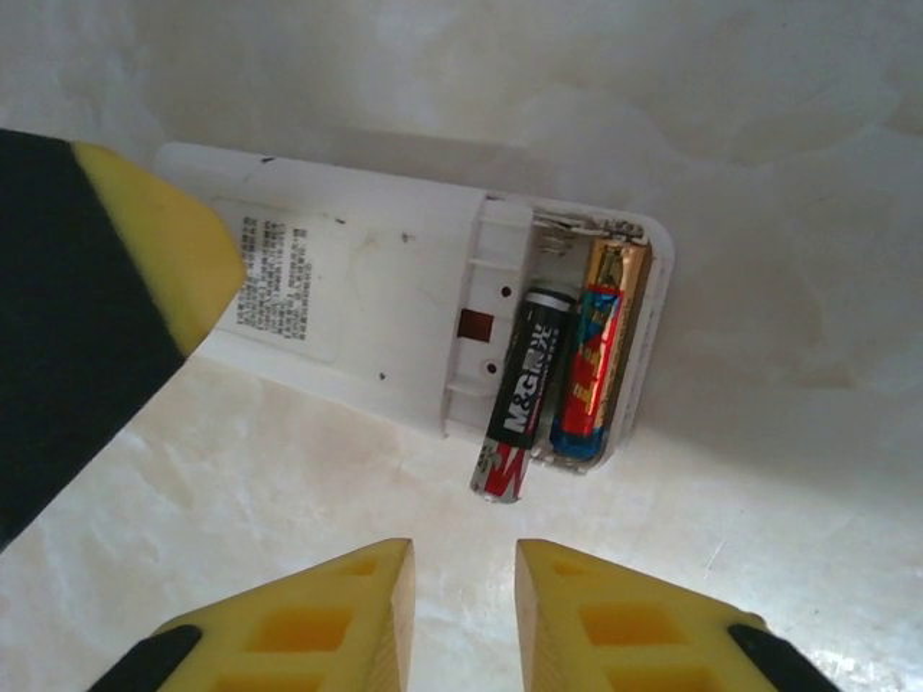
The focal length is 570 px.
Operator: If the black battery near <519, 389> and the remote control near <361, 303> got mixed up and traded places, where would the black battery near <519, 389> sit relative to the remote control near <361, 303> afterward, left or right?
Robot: left
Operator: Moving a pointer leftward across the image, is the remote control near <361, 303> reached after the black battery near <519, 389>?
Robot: yes
